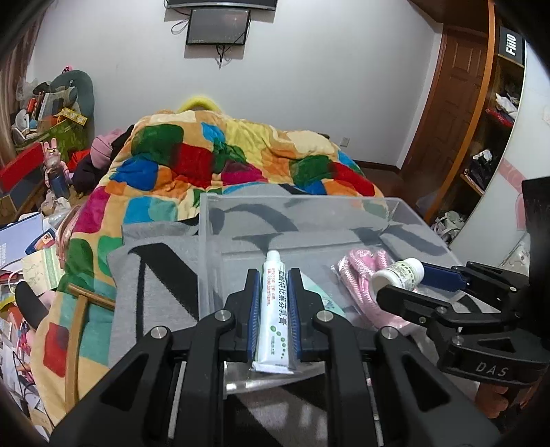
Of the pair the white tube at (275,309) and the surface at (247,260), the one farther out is the surface at (247,260).
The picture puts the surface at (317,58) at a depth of 124.4 centimetres.
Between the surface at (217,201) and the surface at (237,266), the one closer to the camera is the surface at (217,201).
